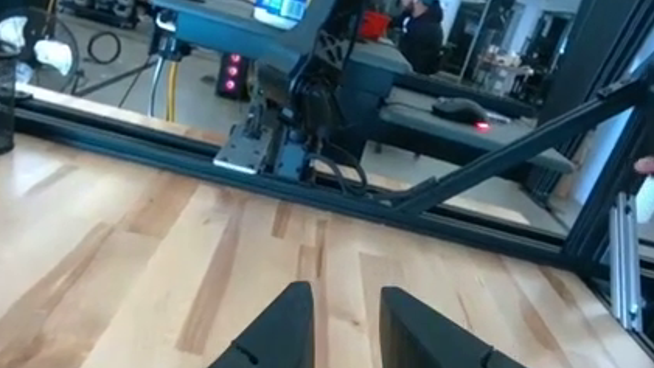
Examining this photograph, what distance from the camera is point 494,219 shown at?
25.13 inches

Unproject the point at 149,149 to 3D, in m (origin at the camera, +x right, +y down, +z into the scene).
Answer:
(-0.197, -0.037, 0.554)

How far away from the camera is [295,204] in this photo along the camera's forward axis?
567 millimetres

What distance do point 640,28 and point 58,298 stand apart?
4.20m

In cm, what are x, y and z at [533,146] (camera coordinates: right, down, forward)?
(22.3, -3.9, 55.5)

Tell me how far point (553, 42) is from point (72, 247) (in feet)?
14.36

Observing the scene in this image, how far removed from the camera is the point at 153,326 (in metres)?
0.32

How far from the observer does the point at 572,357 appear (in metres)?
0.42

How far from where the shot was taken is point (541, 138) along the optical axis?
1.813 feet

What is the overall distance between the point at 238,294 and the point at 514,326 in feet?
0.82

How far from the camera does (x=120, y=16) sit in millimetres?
4533

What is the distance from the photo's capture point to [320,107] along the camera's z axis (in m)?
0.54

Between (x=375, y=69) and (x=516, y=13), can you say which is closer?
(x=375, y=69)

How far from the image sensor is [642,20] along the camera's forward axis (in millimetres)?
3597

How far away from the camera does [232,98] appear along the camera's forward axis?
3763mm

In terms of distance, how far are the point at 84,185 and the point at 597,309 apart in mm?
533

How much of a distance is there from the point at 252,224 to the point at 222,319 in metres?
0.16

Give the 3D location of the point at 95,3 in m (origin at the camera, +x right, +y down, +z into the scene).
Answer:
(-2.046, -1.586, 4.454)

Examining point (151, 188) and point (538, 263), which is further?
point (538, 263)

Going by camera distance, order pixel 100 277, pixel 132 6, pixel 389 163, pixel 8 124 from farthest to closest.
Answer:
1. pixel 132 6
2. pixel 389 163
3. pixel 8 124
4. pixel 100 277

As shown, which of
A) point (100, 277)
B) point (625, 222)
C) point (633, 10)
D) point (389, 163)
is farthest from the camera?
point (633, 10)

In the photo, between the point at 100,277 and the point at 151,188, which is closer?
the point at 100,277

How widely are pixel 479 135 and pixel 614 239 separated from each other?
37.6 centimetres
